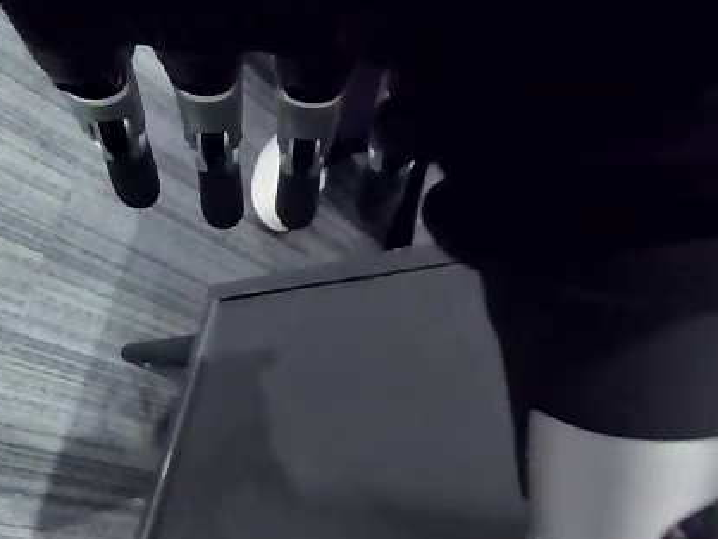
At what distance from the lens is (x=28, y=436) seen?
56.5cm

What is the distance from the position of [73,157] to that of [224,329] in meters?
0.382

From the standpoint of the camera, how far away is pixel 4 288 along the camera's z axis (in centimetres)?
56.8

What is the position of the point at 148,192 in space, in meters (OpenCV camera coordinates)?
(-0.071, -0.026, 0.171)

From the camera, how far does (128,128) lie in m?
0.142

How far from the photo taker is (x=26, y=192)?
23.55 inches

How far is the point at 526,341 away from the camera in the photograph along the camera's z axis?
0.320 ft

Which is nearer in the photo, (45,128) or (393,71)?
(393,71)

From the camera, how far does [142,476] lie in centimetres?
65.2

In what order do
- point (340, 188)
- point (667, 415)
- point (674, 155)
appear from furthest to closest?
1. point (340, 188)
2. point (667, 415)
3. point (674, 155)

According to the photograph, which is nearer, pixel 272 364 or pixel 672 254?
pixel 672 254

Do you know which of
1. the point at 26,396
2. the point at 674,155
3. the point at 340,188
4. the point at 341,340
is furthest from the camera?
the point at 340,188

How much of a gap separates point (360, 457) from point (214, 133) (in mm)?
187

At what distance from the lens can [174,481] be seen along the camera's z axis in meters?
0.398

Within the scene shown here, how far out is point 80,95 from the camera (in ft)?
0.409

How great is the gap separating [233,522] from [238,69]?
291 mm

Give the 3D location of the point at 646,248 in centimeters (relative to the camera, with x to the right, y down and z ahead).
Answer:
(3.8, -0.3, 7.3)

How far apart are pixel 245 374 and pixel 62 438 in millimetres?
365

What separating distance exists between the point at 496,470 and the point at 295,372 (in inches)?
6.20

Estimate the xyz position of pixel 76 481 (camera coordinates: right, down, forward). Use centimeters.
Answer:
(-34.3, 25.7, 59.6)

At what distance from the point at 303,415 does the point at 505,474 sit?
139 millimetres

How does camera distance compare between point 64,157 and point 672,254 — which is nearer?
point 672,254

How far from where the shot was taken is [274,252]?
85.3 cm
